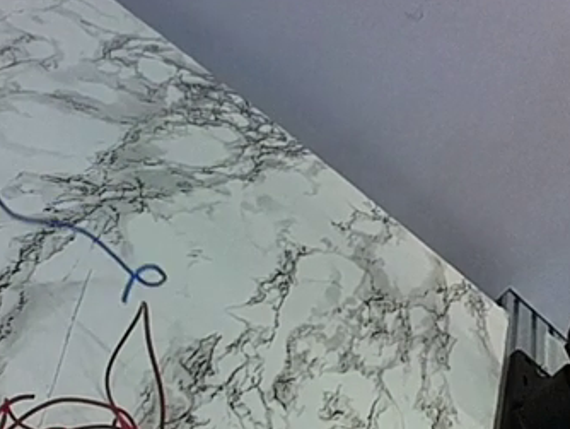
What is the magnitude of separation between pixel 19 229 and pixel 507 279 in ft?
1.724

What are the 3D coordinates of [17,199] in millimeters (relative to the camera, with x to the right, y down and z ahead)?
(-166, -9, 332)

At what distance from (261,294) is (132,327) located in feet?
0.355

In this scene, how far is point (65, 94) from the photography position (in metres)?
0.440

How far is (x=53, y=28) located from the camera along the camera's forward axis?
51.1 centimetres

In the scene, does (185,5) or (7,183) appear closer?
(7,183)

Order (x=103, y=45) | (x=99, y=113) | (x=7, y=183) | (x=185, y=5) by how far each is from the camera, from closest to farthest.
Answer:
(x=7, y=183)
(x=99, y=113)
(x=103, y=45)
(x=185, y=5)

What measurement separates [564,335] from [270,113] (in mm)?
442

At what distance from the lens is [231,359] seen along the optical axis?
13.23 inches

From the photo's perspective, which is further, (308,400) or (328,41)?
(328,41)

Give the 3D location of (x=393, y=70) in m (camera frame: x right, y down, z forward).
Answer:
(0.117, -0.154, 0.602)

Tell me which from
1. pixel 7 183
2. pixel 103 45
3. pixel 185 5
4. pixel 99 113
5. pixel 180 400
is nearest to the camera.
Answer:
pixel 180 400

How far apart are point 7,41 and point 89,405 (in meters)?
0.342

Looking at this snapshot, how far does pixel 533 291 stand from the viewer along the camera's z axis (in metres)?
0.625

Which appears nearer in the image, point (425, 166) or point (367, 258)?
point (367, 258)

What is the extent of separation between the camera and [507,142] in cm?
58.2

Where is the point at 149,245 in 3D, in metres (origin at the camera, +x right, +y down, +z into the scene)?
(-0.089, 0.020, 0.370)

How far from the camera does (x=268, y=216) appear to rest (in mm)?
470

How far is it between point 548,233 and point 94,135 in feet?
1.571

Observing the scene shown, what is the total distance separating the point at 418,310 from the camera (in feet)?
1.596

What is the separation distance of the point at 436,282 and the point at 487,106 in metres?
0.194

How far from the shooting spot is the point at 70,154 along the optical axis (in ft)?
1.286

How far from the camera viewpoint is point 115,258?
34.4 centimetres
